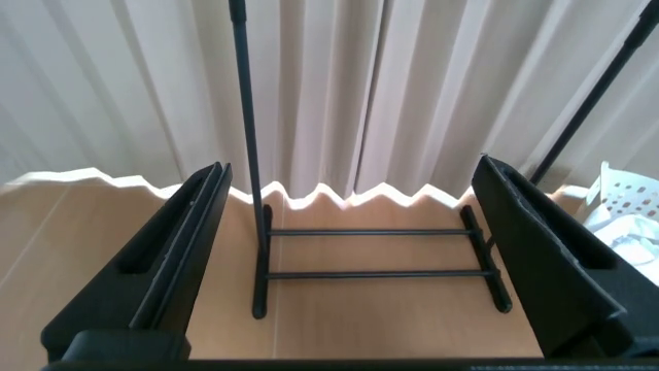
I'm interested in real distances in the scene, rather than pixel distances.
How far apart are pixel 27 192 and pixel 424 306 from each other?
1503 mm

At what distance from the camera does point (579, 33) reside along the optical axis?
2.960 ft

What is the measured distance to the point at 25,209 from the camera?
1.22 meters

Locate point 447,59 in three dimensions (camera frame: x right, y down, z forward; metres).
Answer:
(0.330, -0.341, 0.911)

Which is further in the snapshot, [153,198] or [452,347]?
[153,198]

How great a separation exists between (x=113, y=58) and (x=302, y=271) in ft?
2.71

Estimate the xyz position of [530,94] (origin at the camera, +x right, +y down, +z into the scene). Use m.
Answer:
(0.646, -0.286, 1.052)

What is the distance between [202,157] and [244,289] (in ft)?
1.54

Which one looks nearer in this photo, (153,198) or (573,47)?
(573,47)

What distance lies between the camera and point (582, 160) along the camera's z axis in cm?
124.1

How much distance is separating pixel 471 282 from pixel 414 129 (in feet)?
1.77

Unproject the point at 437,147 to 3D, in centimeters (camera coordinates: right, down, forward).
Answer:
(39.7, -13.3, 120.0)

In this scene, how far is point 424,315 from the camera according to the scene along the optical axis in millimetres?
1016

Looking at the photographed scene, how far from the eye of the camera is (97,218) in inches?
47.52

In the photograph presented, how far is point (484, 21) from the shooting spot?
0.89m

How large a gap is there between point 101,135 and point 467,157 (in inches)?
50.05

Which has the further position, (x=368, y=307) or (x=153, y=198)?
(x=153, y=198)

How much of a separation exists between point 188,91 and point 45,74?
16.21 inches

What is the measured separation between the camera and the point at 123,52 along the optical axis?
90.7 cm

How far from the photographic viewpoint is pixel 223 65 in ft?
3.04

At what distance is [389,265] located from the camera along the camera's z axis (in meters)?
1.13
